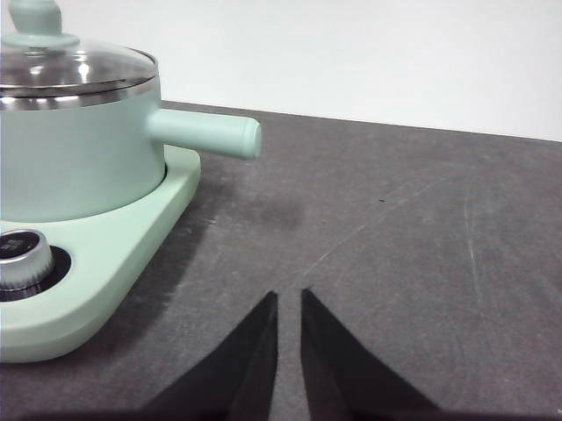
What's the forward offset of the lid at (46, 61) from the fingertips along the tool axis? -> I'd say 17.4 centimeters.
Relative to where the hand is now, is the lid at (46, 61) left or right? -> left
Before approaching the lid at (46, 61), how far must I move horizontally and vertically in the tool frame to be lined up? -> Go 15.9 centimeters left and 6.8 centimeters up.
